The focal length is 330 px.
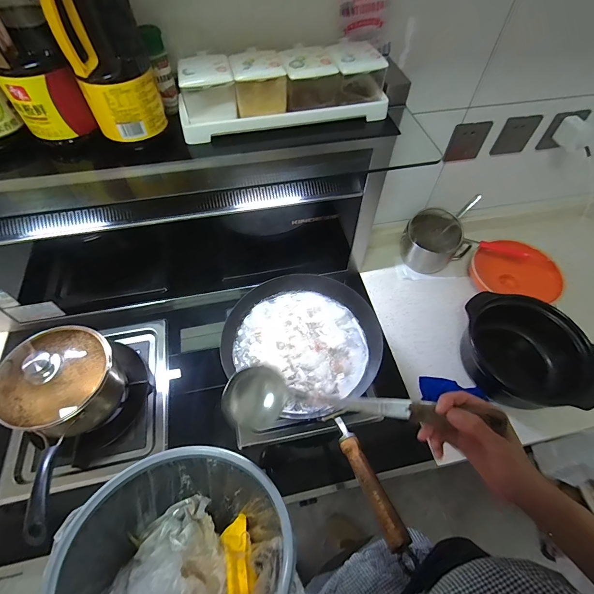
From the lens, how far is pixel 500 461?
0.35 m

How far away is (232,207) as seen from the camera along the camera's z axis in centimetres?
66.4

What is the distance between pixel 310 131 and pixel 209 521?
2.002 feet

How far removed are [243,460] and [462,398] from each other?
30.5 centimetres

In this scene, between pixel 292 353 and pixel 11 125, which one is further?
pixel 292 353

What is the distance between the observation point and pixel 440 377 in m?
0.75

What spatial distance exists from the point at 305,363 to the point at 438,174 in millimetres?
565

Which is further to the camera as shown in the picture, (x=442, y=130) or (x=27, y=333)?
(x=27, y=333)

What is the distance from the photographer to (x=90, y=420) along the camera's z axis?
653 millimetres

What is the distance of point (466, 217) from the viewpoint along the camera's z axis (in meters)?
1.00

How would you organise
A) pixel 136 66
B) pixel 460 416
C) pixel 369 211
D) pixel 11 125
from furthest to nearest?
pixel 369 211, pixel 11 125, pixel 136 66, pixel 460 416

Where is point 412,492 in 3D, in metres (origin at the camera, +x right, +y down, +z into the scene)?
(0.444, 0.751, 1.272)

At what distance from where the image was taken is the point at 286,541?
38.6cm

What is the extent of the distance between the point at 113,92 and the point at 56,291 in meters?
0.66

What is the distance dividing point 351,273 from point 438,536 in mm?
1046

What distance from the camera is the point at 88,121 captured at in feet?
1.48

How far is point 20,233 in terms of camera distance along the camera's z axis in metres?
0.62

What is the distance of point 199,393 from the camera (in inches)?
29.67

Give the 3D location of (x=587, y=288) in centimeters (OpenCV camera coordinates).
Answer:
(84.1, -2.6, 95.8)

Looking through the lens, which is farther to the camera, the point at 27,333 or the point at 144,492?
the point at 27,333

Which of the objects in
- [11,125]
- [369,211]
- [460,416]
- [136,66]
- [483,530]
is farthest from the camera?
[483,530]

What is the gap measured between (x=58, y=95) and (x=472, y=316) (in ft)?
2.63

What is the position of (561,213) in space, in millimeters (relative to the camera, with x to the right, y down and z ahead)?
(702, -222, 877)
